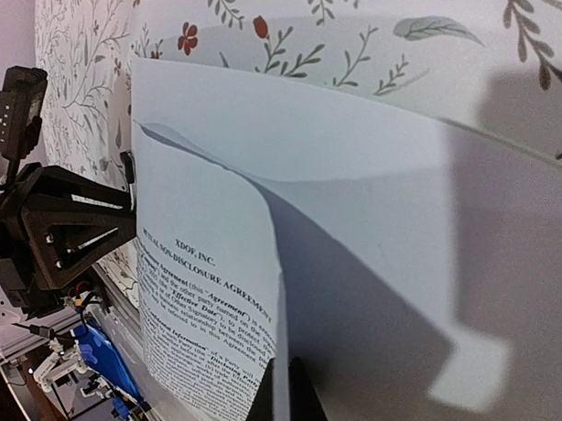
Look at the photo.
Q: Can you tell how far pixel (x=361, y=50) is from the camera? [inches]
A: around 3.2 in
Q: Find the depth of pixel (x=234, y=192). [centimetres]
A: around 11.9 cm
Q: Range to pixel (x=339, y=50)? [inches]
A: around 3.4 in
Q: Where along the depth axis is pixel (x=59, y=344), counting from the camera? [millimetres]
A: around 1020 mm
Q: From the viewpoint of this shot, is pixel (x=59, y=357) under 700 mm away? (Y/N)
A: N
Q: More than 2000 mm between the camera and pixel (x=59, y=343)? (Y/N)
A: N
